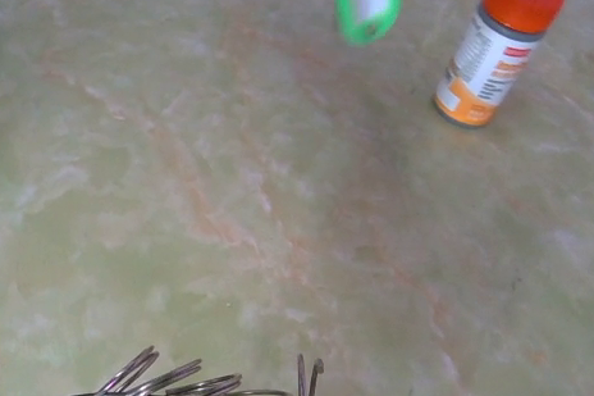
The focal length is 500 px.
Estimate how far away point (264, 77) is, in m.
0.403
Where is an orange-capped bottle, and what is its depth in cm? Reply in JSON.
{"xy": [521, 1], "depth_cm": 32.7}
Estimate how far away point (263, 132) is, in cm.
36.7
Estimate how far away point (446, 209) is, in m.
0.358
